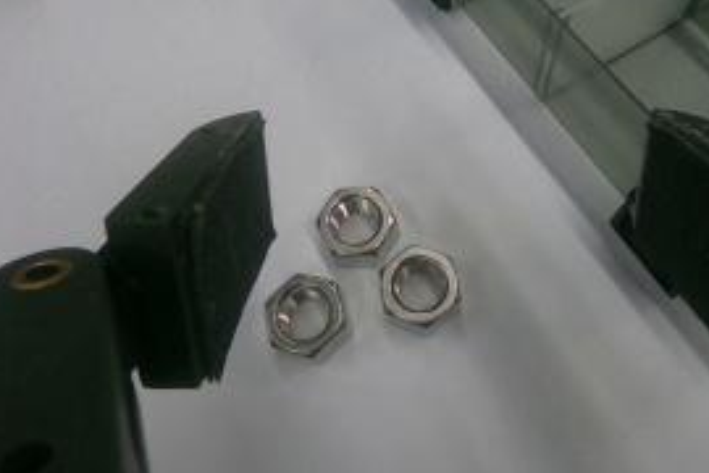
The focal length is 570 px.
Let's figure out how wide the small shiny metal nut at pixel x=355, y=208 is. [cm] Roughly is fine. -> About 2cm, judging by the image.
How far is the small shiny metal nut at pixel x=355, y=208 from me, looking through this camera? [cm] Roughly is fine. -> 17cm, roughly.
